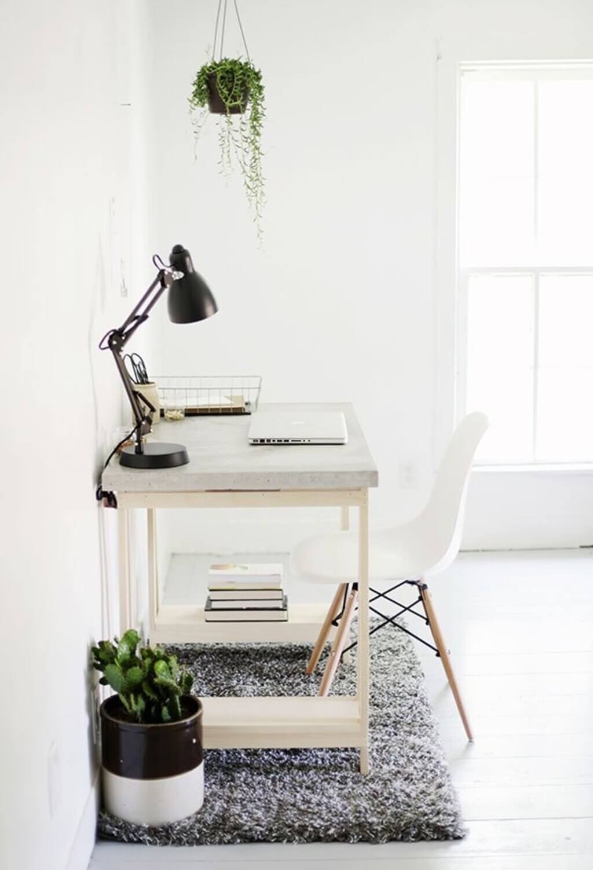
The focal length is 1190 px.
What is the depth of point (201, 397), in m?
4.053
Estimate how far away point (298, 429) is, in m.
3.119
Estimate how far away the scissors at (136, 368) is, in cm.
338.3
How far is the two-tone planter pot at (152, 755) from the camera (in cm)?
260.5
